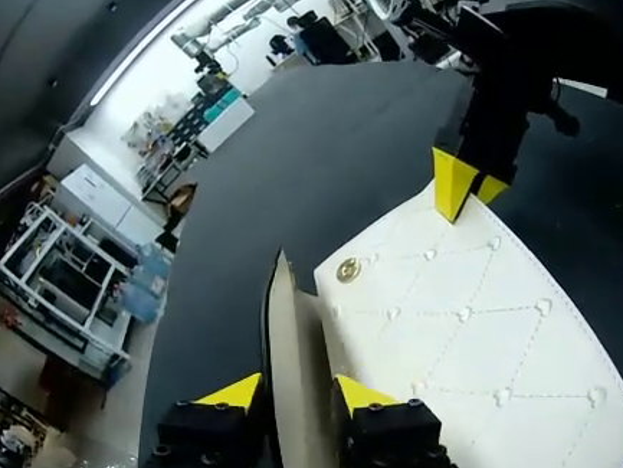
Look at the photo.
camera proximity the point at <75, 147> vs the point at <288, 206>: the point at <288, 206>
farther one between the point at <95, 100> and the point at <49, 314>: the point at <95, 100>
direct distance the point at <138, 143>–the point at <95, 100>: 4.6 feet
